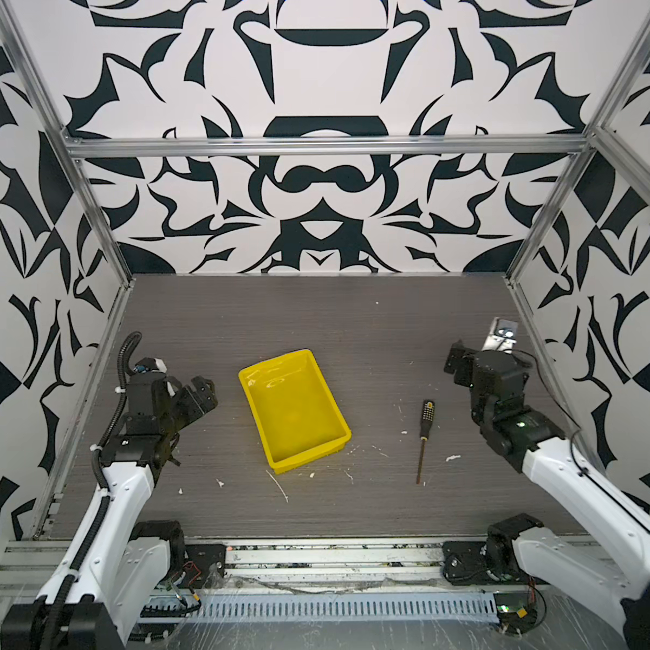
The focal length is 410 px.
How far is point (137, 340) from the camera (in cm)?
66.9
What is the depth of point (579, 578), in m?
0.522
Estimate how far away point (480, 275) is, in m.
1.257
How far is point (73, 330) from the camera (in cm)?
101.6
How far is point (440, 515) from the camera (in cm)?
81.1
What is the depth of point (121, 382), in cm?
62.7
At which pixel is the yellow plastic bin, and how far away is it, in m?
(297, 418), 0.955 m
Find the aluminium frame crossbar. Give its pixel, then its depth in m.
(66, 146), 0.935 m
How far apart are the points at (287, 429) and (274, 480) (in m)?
0.118
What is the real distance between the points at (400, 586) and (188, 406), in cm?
49.9
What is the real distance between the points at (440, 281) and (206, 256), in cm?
71.7
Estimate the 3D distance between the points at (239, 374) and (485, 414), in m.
0.525
